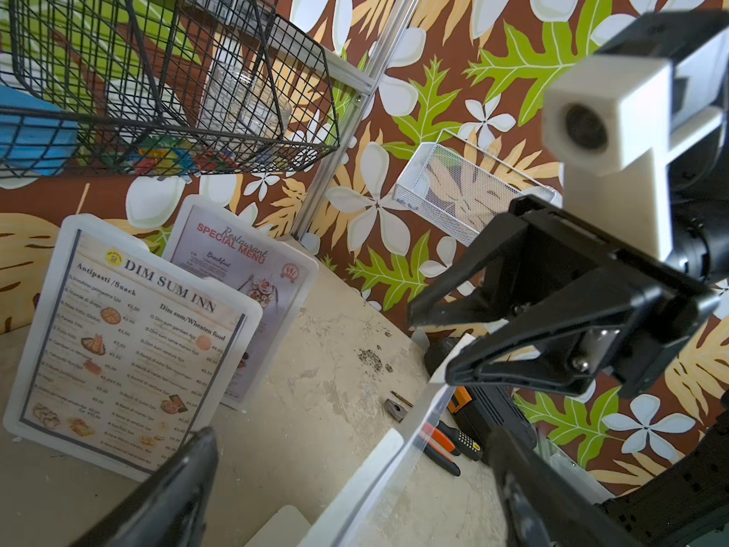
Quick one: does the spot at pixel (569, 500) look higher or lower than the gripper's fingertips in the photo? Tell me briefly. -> In the photo, the spot at pixel (569, 500) appears lower than the gripper's fingertips.
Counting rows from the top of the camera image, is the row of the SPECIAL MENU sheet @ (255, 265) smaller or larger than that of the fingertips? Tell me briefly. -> The row number is smaller for the SPECIAL MENU sheet @ (255, 265).
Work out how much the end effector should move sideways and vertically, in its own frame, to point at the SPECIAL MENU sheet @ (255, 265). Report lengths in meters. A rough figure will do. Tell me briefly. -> Go 0.12 metres left and 0.07 metres down.
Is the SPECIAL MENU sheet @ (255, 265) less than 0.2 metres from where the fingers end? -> nope
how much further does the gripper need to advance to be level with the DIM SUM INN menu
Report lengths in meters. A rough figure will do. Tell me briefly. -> About 0.15 metres, forward only.
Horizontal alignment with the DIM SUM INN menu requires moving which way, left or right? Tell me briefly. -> Left!
